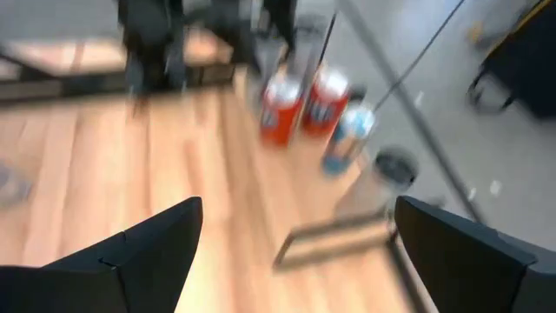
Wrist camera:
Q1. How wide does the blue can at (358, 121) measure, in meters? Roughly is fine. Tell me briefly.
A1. The width across the blue can at (358, 121) works out to 0.05 meters.

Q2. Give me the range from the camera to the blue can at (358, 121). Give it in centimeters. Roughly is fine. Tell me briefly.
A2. Measured from the camera, the blue can at (358, 121) is 40 centimeters away.

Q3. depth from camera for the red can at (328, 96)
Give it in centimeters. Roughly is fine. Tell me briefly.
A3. Looking through the camera, the red can at (328, 96) is about 44 centimeters away.

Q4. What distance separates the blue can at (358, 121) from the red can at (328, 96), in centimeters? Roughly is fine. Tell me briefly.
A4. distance from the blue can at (358, 121) to the red can at (328, 96) is roughly 7 centimeters

